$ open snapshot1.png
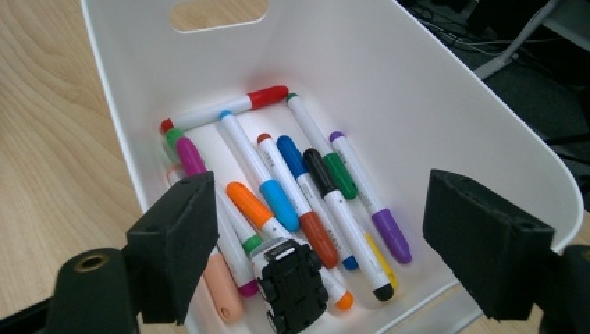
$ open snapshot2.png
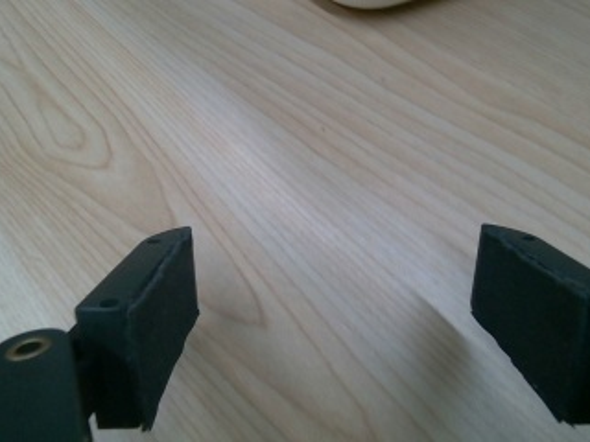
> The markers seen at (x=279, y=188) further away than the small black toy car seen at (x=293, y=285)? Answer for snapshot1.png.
Yes
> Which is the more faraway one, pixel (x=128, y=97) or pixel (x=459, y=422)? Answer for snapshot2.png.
pixel (x=128, y=97)
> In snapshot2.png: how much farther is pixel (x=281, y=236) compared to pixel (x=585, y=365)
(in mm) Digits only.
63
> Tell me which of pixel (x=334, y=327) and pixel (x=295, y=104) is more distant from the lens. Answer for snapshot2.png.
pixel (x=295, y=104)
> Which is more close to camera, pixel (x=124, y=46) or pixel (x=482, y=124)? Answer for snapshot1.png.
pixel (x=482, y=124)
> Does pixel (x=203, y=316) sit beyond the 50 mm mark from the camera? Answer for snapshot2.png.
Yes
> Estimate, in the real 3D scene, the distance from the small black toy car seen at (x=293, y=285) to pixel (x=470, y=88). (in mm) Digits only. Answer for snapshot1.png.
162
